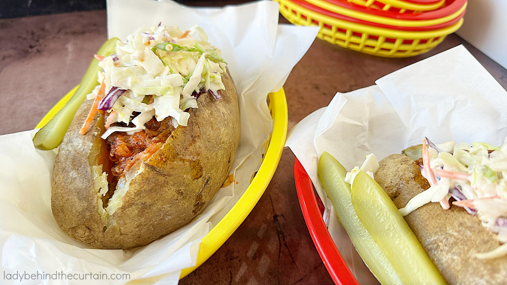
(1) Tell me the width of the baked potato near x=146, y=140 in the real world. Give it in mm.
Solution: 82 millimetres
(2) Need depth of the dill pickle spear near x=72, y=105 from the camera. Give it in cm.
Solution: 21.1 centimetres
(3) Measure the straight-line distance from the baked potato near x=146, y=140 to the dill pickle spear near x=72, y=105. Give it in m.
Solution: 0.055 metres
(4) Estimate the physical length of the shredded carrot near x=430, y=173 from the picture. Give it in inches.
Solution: 1.4 inches
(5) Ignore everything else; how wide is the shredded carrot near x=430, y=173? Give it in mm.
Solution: 4 millimetres
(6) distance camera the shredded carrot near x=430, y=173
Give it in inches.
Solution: 7.1 inches
